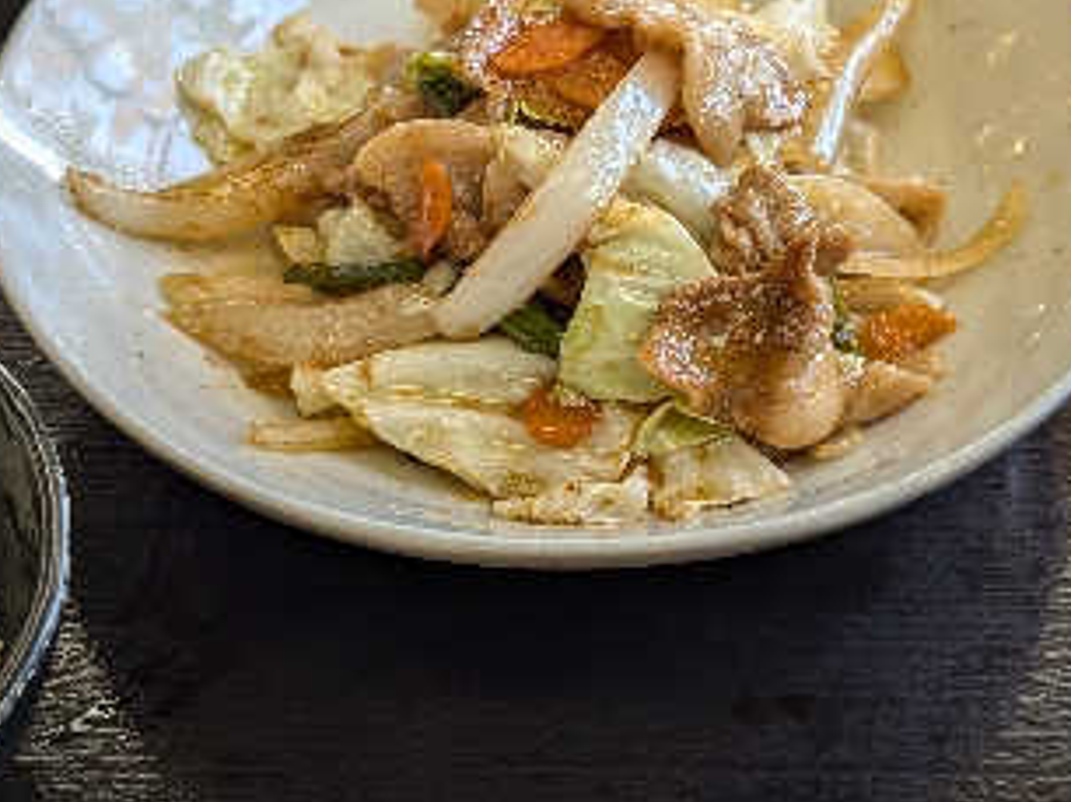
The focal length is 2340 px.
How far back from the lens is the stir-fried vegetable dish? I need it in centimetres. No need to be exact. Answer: 42 cm
